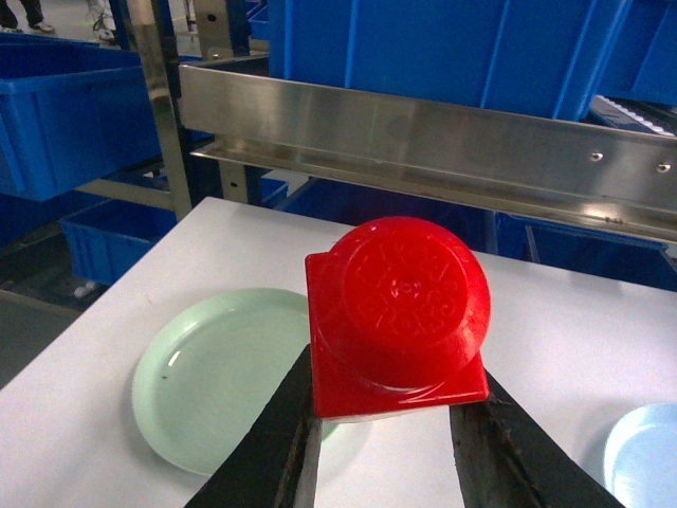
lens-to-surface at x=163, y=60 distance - 22.7 inches.
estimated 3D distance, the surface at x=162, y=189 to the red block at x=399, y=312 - 29.2 inches.
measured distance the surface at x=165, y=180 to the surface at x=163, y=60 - 9.9 inches.
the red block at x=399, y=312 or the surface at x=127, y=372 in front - The red block at x=399, y=312.
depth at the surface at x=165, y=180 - 30.6 inches.
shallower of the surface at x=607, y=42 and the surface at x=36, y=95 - The surface at x=607, y=42.
